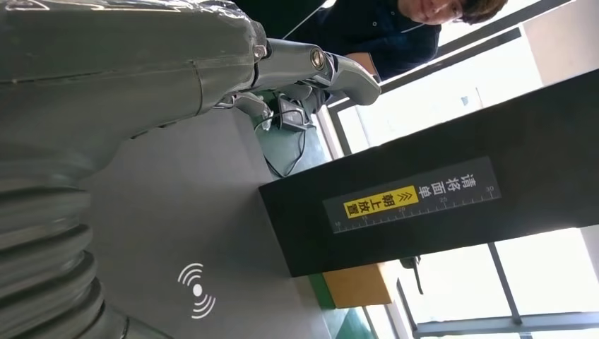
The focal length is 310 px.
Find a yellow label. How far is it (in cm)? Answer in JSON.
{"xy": [402, 197], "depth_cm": 35.6}
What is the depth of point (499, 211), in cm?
32.2
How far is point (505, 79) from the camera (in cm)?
218.5
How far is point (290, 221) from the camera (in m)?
0.429
